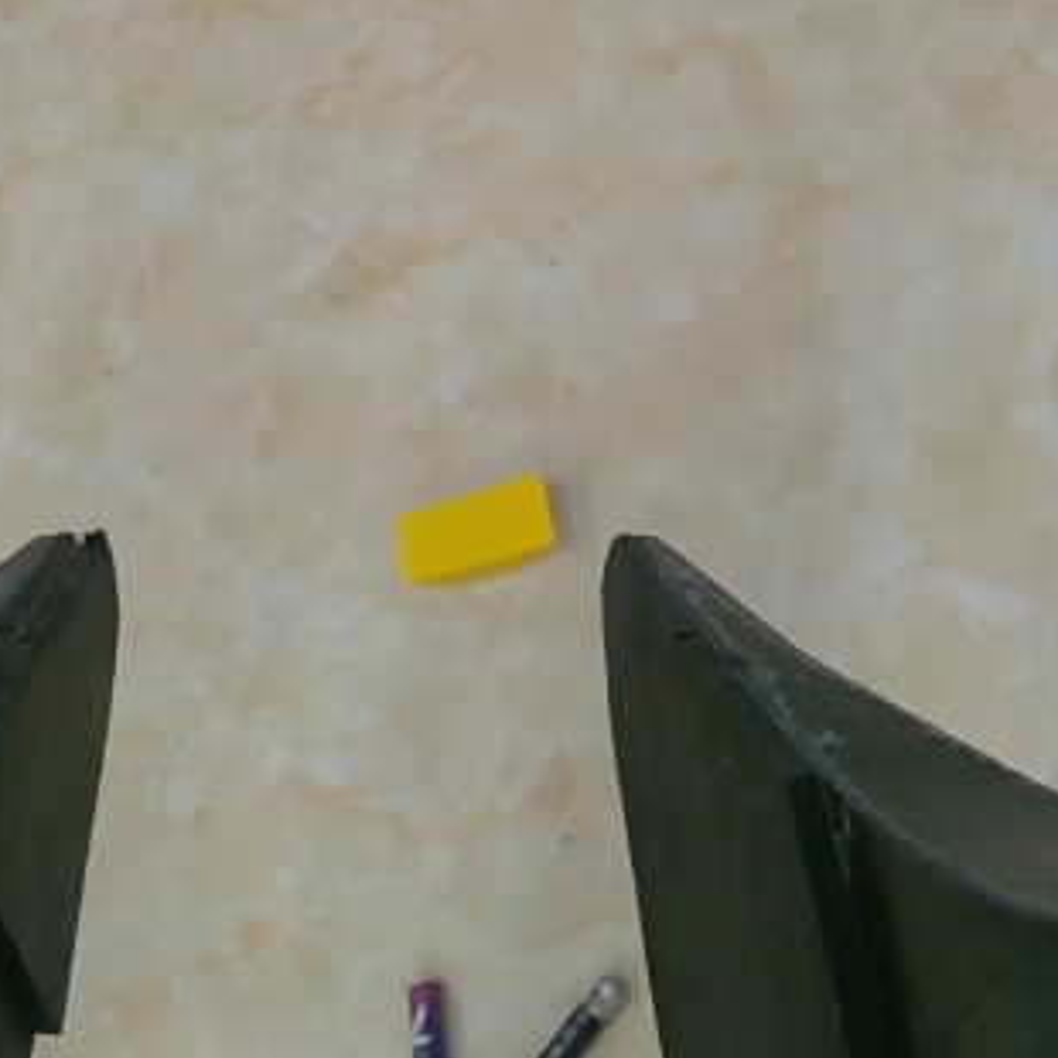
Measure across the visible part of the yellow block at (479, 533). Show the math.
Physical span ~ 5.2 cm
Endpoints: (404, 556), (551, 512)
Span in pixels = sqrt((551 - 404)**2 + (556 - 512)**2) = 153 px
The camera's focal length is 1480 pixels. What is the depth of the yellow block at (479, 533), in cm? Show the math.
Depth = focal length * physical span / span in pixels = 1480 * 5.2 / 153 = 50.3 cm
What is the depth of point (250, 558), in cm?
54.1
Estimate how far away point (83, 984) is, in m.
0.501
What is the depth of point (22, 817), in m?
0.111
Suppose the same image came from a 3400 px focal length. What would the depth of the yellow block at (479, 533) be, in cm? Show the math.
Depth = focal length * physical span / span in pixels = 3400 * 5.2 / 153 = 115.6 cm
